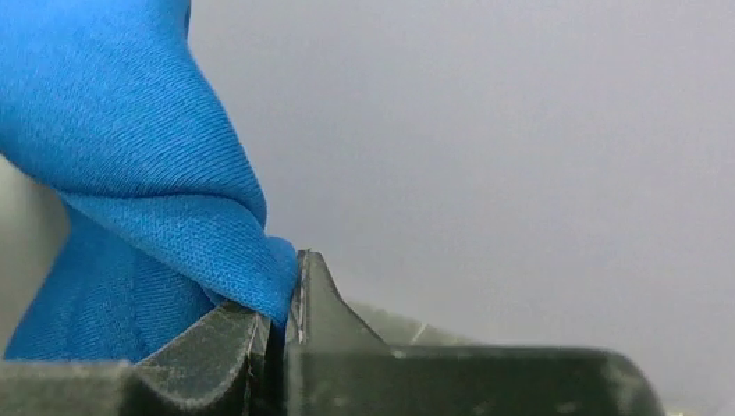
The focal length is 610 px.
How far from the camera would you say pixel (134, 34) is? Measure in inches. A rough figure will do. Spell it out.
six inches
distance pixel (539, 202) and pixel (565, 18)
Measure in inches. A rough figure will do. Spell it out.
eight inches
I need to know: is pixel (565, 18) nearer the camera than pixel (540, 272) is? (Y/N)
Y
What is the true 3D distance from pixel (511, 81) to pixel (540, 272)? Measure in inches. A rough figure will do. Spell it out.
ten inches
